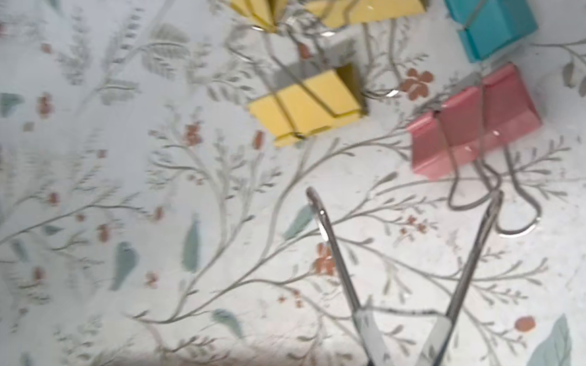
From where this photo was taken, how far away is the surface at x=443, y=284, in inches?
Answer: Somewhere near 7.5 in.
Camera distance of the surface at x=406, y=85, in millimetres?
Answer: 195 mm.
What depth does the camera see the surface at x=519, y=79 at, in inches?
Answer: 6.2 in, roughly.
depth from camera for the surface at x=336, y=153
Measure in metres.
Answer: Close to 0.220 m.
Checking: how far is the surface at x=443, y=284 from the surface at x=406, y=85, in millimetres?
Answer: Straight line: 83 mm.
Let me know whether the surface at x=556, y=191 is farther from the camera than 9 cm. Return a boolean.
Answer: True
